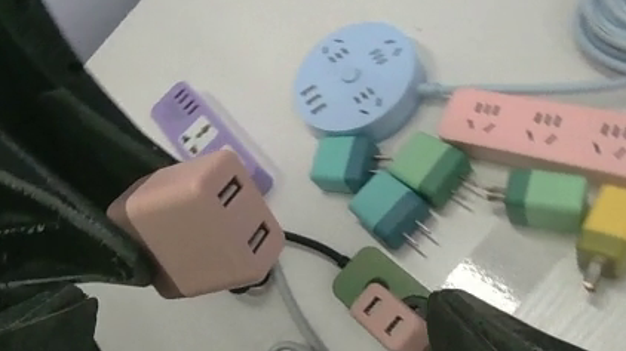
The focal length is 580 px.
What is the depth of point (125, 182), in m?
0.209
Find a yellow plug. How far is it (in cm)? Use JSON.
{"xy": [614, 222], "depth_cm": 33.3}
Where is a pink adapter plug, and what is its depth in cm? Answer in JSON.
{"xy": [199, 214], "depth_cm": 17.4}
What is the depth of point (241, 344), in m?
0.468
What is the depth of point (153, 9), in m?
0.713
